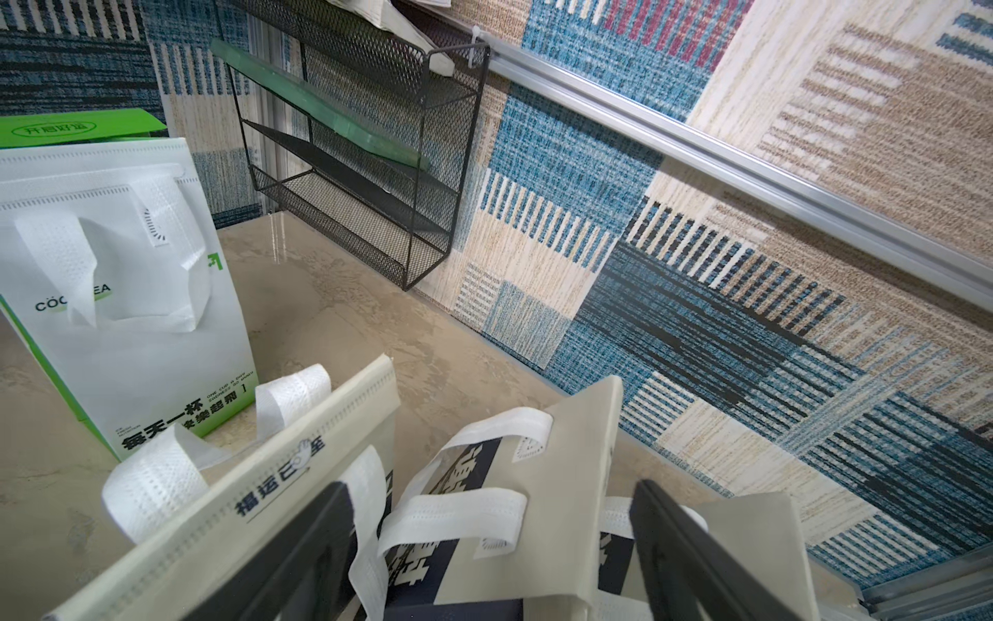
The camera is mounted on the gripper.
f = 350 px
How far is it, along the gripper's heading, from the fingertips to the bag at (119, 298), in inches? 6.4
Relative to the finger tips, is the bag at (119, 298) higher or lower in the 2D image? higher
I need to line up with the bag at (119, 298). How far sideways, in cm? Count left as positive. +27.1
